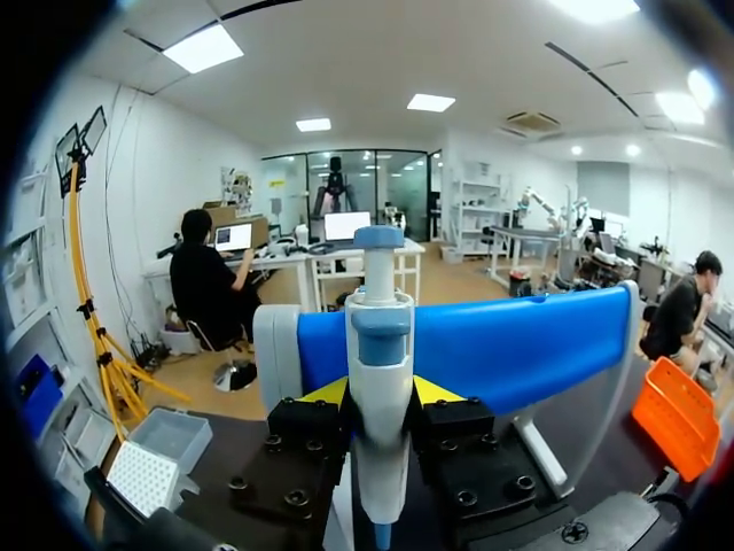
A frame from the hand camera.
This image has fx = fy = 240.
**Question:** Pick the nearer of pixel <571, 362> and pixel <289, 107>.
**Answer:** pixel <571, 362>

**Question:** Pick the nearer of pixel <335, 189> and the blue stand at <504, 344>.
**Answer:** the blue stand at <504, 344>

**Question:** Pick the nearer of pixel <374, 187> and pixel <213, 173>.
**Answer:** pixel <213, 173>

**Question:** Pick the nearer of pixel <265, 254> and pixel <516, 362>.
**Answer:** pixel <516, 362>

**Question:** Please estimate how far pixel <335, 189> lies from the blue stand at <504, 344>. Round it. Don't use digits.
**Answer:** two hundred ninety-two centimetres

